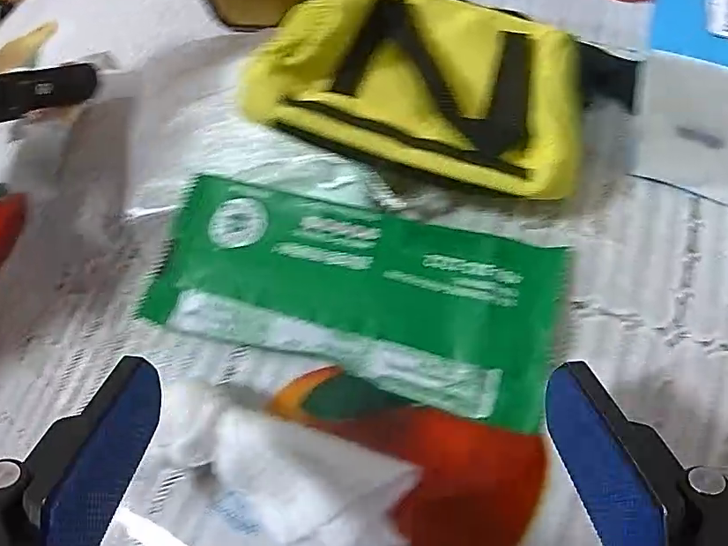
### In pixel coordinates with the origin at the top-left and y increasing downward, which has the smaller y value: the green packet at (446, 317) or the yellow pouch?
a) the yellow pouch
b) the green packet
a)

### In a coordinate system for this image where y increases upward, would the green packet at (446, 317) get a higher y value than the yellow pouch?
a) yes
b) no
b)

